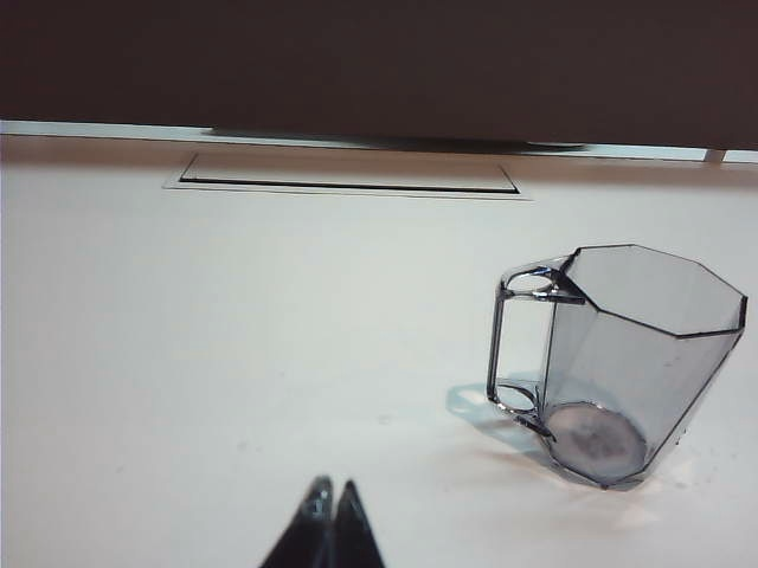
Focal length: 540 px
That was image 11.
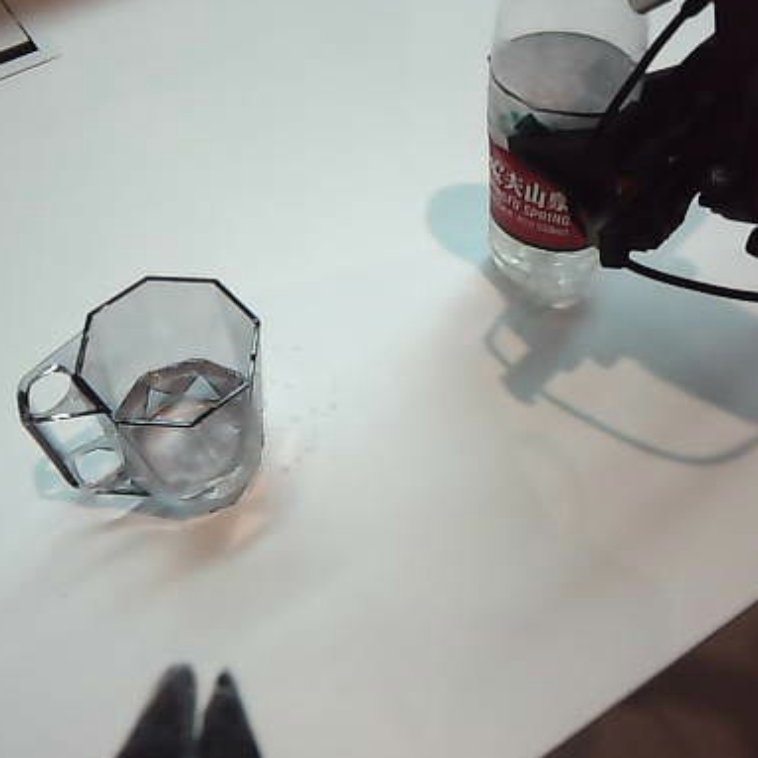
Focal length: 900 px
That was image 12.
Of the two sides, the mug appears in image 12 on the left.
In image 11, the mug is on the right.
